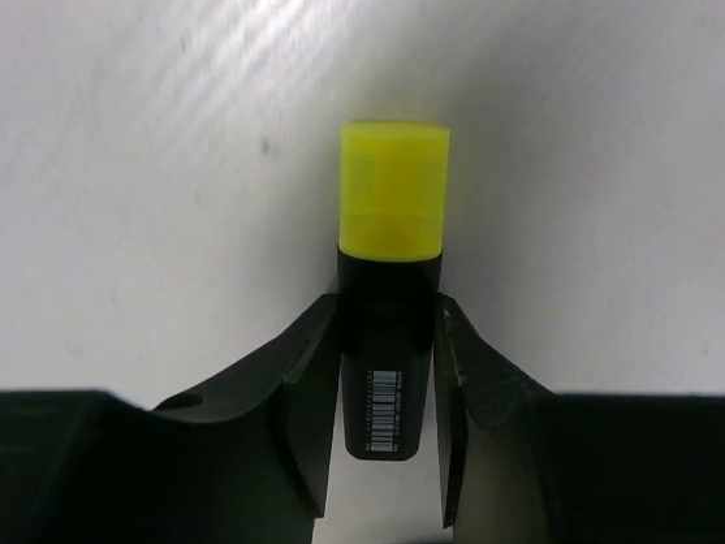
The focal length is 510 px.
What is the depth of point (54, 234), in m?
0.139
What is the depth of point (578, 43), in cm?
12.4
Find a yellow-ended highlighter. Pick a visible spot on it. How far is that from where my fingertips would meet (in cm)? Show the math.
Where the fingertips would meet: at (388, 308), depth ≈ 14.9 cm
Yellow-ended highlighter: at (395, 162), depth ≈ 11.7 cm
Forward = object depth - fingertip depth = 11.7 - 14.9 = -3.2 cm
Right of the fingertips ≈ 0.3 cm
Down from the fingertips ≈ -3.7 cm
Total distance = √(forward² + right² + down²) = √((-3.2)² + 0.3² + (-3.7)²) = 4.9 cm
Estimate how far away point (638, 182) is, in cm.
13.9
